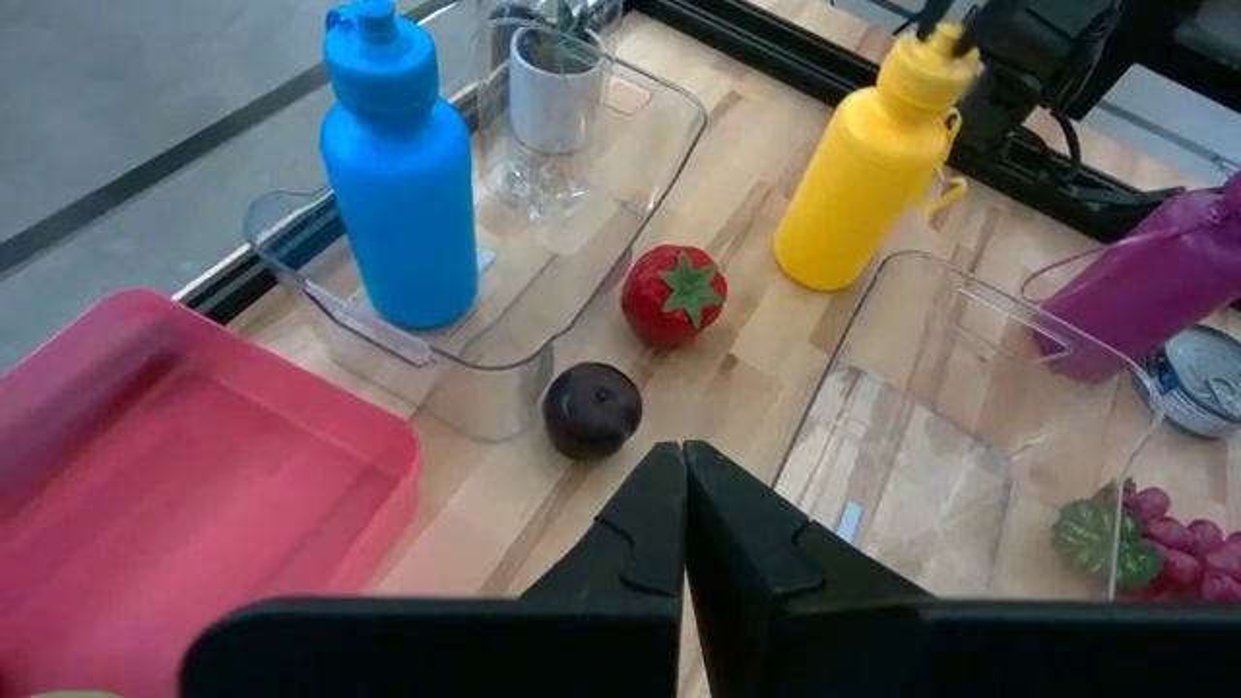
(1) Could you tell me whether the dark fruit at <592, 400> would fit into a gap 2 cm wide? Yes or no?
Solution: no
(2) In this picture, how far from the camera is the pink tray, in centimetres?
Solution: 33.7 cm
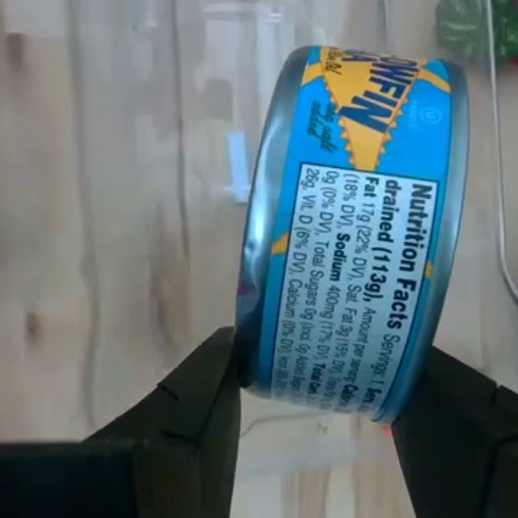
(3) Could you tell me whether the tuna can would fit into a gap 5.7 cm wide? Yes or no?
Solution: yes
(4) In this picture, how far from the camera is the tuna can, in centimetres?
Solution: 7.6 cm
